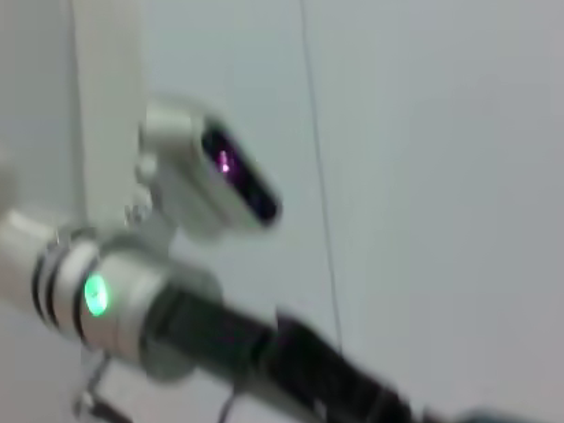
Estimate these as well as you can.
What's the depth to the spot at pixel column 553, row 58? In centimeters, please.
roughly 49.9 centimeters
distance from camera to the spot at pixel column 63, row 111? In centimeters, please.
roughly 140.5 centimeters
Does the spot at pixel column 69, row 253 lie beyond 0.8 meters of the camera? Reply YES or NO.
NO
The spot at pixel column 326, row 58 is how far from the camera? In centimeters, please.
roughly 69.9 centimeters
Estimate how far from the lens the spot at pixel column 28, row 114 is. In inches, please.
roughly 54.3 inches
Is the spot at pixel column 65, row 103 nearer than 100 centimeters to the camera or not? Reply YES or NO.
NO
